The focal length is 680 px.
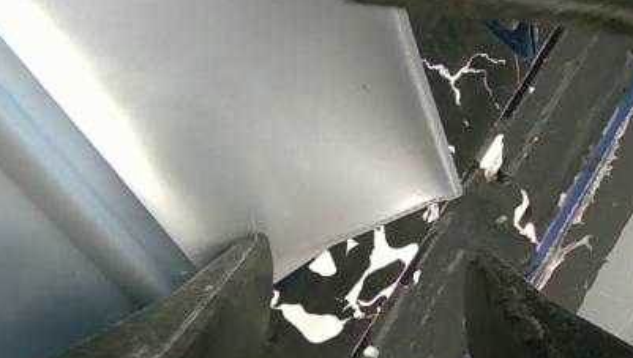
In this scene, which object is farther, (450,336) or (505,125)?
(450,336)

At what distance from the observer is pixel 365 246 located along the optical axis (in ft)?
0.610

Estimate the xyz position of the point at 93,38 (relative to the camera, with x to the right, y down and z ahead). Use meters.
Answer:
(-0.036, -0.023, 0.113)

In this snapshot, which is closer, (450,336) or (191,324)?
(191,324)

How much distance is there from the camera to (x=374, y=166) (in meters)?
0.173

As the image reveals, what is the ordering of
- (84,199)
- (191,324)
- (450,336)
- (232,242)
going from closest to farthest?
(191,324)
(84,199)
(232,242)
(450,336)

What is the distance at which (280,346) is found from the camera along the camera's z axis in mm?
175

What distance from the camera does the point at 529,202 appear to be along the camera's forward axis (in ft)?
0.782

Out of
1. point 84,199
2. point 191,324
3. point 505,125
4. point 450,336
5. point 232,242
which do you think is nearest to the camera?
point 191,324

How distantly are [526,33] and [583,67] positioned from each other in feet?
0.142

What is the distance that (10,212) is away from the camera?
111mm

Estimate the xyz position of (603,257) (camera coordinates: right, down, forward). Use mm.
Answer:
(128, 35, 294)

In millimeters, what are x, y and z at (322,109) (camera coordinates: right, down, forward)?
(2, -16, 153)

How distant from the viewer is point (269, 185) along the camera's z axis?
0.152 metres

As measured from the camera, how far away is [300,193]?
16.0 cm

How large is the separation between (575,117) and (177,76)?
165mm

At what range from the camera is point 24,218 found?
0.113 meters

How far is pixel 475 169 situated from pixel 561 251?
78 mm

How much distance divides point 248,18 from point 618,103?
18.1cm

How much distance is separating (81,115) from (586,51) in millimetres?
180

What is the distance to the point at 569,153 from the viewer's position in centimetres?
24.6

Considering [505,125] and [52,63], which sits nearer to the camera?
[52,63]

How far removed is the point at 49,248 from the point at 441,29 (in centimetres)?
11.0
